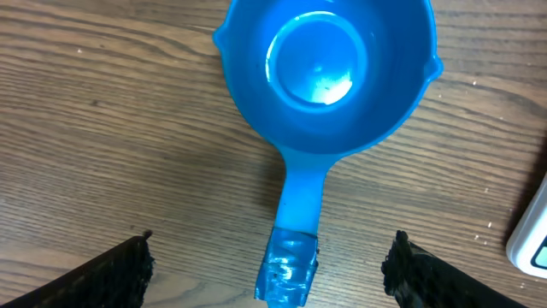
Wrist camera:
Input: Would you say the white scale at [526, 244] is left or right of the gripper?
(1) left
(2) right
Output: (2) right
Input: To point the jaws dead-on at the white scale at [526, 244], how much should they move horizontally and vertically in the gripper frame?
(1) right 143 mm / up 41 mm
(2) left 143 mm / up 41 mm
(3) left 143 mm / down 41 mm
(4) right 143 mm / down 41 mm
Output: (4) right 143 mm / down 41 mm
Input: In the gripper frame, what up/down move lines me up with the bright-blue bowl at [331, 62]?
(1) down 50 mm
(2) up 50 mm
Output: (2) up 50 mm
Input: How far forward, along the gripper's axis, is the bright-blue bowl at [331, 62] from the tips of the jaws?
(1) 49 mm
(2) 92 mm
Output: (2) 92 mm
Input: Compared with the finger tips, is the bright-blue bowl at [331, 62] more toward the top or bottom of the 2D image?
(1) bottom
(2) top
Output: (2) top
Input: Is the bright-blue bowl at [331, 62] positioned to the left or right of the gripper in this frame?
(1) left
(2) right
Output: (2) right
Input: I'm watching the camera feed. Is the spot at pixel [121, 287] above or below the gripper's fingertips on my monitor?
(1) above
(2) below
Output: (2) below
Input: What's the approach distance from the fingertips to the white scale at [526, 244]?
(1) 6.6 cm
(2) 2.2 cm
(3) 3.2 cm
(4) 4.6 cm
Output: (4) 4.6 cm
